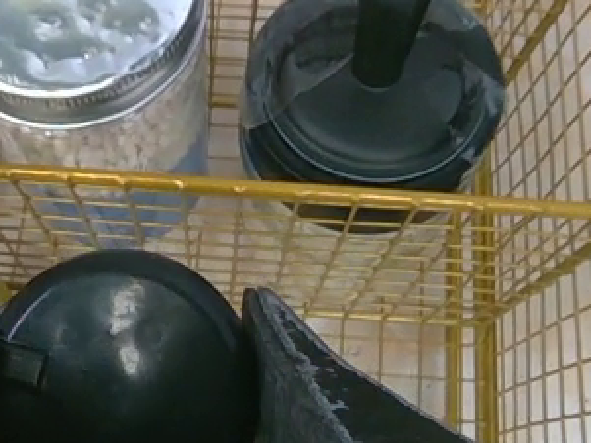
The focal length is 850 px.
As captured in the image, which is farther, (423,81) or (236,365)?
(423,81)

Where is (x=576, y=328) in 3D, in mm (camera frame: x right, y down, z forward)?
(105, 41, 350)

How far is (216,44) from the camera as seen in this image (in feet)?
1.204

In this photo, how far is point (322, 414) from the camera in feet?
0.300

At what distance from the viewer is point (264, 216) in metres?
0.229

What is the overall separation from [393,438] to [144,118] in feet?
0.357

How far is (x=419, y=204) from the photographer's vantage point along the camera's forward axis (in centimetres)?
19.3

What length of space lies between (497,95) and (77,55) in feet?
0.331

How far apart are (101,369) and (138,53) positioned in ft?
0.231

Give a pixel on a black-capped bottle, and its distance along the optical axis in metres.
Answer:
(120, 416), 0.117 metres

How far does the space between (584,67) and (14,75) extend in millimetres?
286

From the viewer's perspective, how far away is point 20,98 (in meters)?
0.161

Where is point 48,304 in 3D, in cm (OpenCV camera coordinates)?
(-3.6, 1.2, 12.0)

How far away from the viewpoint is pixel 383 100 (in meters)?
0.203

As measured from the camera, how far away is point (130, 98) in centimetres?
16.9

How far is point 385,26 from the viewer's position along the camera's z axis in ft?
0.588

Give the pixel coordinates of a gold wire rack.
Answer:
(99, 175)

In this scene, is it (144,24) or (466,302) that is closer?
(144,24)

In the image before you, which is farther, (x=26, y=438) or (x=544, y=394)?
(x=544, y=394)
